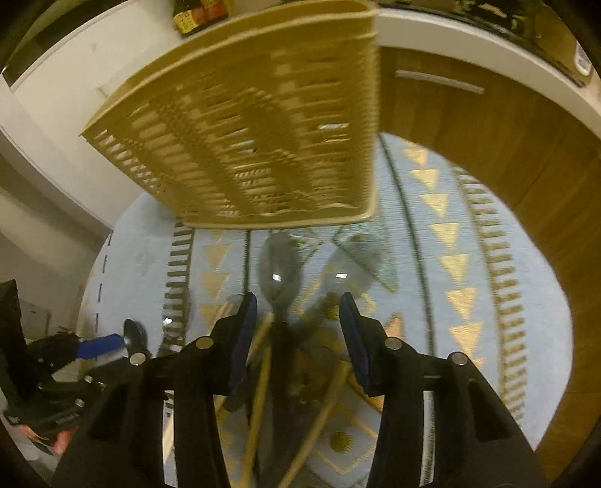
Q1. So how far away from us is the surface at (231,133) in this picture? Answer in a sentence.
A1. Along the camera's viewing axis, the surface at (231,133) is 11 cm out.

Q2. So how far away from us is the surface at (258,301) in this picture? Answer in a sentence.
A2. Along the camera's viewing axis, the surface at (258,301) is 18 cm out.

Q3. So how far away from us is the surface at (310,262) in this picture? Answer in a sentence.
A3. Along the camera's viewing axis, the surface at (310,262) is 19 cm out.

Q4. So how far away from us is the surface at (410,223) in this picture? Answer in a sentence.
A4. Along the camera's viewing axis, the surface at (410,223) is 18 cm out.

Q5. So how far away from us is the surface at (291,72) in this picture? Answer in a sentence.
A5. Along the camera's viewing axis, the surface at (291,72) is 8 cm out.

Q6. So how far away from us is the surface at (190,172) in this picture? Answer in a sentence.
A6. Along the camera's viewing axis, the surface at (190,172) is 14 cm out.

